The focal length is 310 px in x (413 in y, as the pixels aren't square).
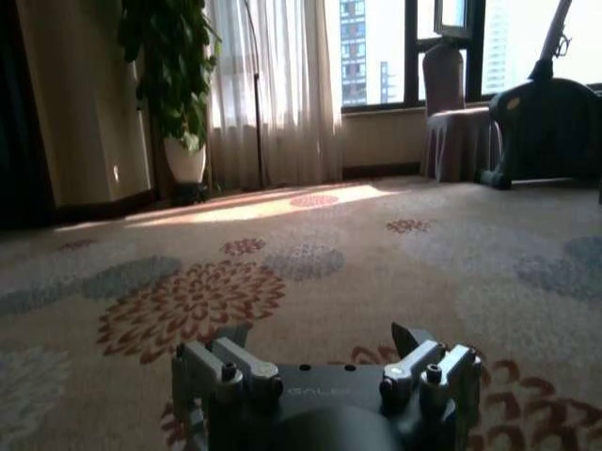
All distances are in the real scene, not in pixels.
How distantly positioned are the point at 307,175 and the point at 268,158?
1.321ft

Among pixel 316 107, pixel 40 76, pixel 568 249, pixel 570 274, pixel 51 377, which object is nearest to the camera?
pixel 51 377

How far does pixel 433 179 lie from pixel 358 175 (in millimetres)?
711

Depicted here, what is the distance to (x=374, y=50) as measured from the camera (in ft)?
9.856

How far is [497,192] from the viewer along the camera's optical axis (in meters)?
1.975

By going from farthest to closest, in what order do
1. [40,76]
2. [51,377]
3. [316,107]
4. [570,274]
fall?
1. [316,107]
2. [40,76]
3. [570,274]
4. [51,377]

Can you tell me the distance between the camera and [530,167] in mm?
2123

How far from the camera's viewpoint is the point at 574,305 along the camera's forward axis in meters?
0.770

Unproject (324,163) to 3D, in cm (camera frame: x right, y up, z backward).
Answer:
(19.3, 48.2, -297.3)

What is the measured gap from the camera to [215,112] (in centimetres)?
302.1

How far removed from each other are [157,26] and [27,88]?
0.903 m

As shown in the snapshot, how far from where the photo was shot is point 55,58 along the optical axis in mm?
2062

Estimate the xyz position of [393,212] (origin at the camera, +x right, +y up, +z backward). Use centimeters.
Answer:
(51.0, 7.0, -174.1)

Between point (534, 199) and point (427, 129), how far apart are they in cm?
117.1

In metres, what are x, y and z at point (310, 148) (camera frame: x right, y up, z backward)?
(0.064, 0.577, -2.930)

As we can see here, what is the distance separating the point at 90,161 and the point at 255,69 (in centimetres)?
146.7

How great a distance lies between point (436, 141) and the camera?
2.578 m

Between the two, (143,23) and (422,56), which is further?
(422,56)

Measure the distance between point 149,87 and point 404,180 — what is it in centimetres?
215.0

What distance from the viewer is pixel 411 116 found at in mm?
2921

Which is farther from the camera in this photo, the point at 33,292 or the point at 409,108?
the point at 409,108

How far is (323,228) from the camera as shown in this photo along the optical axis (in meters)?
1.570

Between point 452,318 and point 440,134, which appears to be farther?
point 440,134
